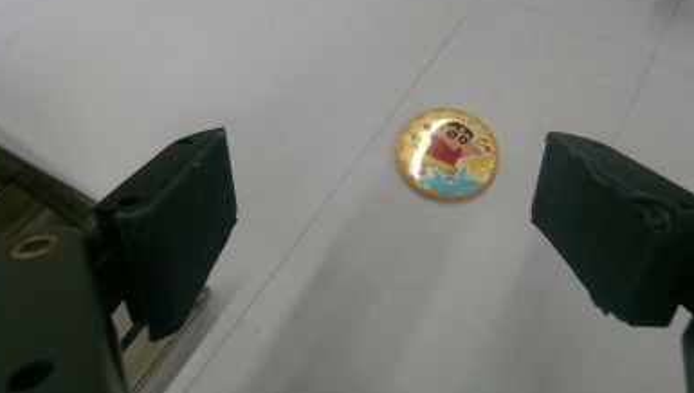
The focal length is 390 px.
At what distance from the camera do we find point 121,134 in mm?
187

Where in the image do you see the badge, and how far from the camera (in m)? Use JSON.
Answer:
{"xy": [446, 154], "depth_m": 0.168}

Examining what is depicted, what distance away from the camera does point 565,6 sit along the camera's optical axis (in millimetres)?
208

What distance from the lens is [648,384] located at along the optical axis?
0.13m

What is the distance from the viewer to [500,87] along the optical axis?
0.19 m

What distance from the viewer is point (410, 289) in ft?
0.50

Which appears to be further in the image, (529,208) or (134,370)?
(529,208)

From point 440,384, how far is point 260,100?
14.6 cm

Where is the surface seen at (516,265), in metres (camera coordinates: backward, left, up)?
(-0.153, -0.067, -0.027)

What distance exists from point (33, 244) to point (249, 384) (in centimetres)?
9.5

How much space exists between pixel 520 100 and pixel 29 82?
24.7cm

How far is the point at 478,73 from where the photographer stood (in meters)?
0.19

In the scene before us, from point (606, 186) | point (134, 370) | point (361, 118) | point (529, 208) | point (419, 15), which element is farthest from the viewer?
point (419, 15)

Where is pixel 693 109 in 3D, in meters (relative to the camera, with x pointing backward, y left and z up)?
(-0.179, -0.165, 0.042)

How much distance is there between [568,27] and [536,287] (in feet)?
0.47

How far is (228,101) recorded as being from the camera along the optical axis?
19.1cm

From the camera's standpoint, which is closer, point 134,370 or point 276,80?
point 134,370

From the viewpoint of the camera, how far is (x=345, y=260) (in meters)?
0.16
